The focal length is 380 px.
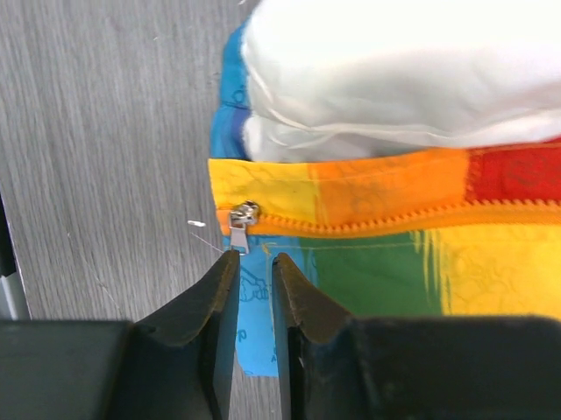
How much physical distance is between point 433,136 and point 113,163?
13.6cm

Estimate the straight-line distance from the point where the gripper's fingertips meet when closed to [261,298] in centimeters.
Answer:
3.4

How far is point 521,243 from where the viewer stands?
0.492 ft

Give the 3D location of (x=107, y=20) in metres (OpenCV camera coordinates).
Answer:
(-0.074, -0.081, 0.158)

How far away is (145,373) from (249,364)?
0.154 metres

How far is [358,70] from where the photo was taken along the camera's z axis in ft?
0.383

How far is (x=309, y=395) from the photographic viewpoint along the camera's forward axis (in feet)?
0.187

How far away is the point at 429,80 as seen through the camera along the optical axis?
0.367 ft

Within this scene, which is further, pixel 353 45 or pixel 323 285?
pixel 323 285

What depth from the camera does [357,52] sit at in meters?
0.115

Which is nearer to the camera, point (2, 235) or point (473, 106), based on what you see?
point (473, 106)

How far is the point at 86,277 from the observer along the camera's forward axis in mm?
188

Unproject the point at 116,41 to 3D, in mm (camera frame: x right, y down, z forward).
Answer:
(-71, -73, 160)

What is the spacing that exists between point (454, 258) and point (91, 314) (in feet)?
0.586

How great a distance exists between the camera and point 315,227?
0.158m

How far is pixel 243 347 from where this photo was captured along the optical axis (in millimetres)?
181

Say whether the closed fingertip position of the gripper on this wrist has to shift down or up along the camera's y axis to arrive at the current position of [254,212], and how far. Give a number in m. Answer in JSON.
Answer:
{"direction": "up", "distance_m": 0.019}

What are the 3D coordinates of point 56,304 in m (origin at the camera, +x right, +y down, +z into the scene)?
(-0.119, 0.050, 0.193)

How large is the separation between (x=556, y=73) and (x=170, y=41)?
0.137 metres

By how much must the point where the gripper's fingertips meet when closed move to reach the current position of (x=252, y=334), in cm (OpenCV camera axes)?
(-0.3, 3.9, 3.0)

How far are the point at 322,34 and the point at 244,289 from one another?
0.112m

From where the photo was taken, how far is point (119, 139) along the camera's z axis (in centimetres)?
17.1

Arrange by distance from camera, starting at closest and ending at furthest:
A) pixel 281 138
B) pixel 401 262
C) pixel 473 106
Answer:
pixel 473 106 < pixel 281 138 < pixel 401 262

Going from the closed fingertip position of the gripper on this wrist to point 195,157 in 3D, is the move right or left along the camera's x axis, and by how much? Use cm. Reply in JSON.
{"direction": "left", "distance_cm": 2.8}

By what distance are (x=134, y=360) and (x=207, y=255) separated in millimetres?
150

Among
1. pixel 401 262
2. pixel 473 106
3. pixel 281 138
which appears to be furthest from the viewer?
pixel 401 262

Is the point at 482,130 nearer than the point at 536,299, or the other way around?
the point at 482,130
